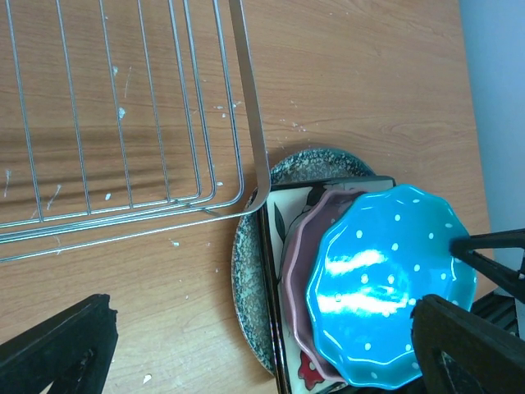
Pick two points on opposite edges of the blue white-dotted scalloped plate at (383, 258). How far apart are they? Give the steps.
Physical span ≈ 19.4 cm
Opposite edges: (330, 362), (446, 203)
Span in the image = √((446 − 330)² + (362 − 203)²) = 197 px
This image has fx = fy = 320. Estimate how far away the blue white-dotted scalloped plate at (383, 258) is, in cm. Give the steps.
Distance from the camera = focal length × physical span / span in the image = 320 × 19.4 / 197 = 31.5 cm
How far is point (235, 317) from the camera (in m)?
0.32
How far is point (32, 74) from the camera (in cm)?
24.2
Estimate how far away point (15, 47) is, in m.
0.24
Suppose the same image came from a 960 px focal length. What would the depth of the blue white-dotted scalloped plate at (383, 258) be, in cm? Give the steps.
Distance from the camera = focal length × physical span / span in the image = 960 × 19.4 / 197 = 94.5 cm
